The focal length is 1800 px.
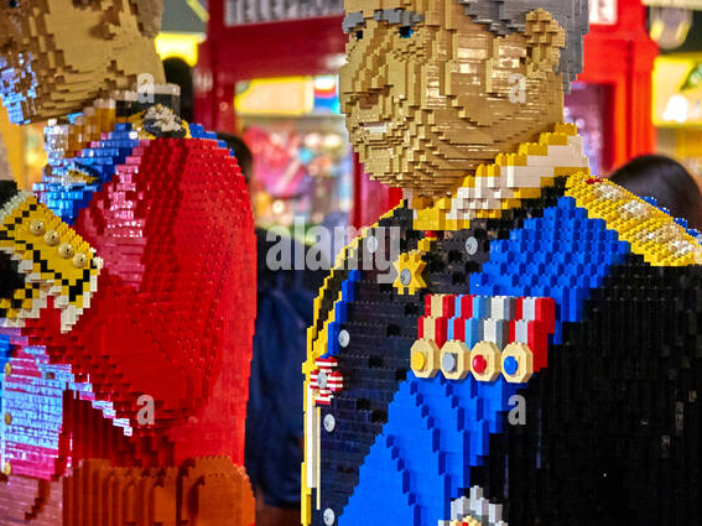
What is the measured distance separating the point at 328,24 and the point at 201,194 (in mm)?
3470

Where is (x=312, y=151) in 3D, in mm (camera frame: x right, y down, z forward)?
(-199, -577, 9320)

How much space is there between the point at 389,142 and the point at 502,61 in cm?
15

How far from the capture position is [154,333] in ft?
8.10

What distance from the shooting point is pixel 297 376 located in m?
3.95

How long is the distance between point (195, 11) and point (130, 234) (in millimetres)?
7199

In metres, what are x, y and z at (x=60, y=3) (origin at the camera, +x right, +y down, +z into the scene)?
(-0.42, -0.37, 2.58)

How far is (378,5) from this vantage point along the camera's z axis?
1.98 m

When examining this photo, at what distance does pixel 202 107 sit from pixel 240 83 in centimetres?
16

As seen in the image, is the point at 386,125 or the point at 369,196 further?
the point at 369,196

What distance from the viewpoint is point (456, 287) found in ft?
6.44

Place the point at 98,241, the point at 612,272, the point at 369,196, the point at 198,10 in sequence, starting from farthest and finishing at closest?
the point at 198,10 > the point at 369,196 > the point at 98,241 > the point at 612,272

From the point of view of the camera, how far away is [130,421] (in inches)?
98.7

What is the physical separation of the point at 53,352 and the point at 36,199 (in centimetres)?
23

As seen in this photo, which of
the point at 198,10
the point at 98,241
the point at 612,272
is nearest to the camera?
the point at 612,272

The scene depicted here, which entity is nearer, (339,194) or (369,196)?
(369,196)

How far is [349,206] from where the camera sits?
23.3 feet

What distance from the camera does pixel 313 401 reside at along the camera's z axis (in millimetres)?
2129

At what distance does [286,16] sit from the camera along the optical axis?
601cm

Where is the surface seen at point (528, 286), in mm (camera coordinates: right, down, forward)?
(188, 25, 1908)

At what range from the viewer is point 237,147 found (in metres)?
4.04

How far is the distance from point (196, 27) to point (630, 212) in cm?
806

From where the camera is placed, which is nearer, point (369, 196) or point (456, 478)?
point (456, 478)
